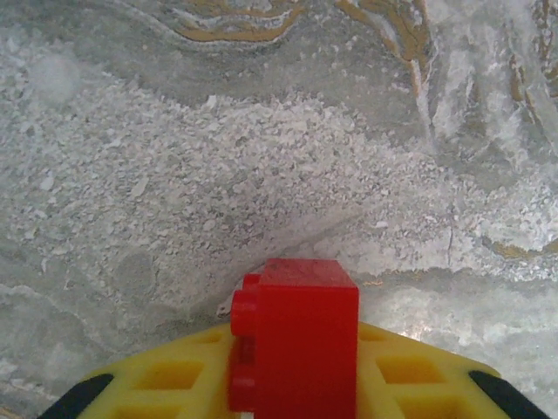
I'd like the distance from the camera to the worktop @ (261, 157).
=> The worktop @ (261, 157) is at a depth of 9.4 cm.
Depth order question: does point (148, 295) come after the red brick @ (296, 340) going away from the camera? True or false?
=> true
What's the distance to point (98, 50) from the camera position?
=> Relative to the camera, point (98, 50) sits at a depth of 8.8 cm.
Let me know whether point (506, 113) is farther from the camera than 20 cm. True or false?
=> false
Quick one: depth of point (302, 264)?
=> The scene depth at point (302, 264) is 8.6 cm.
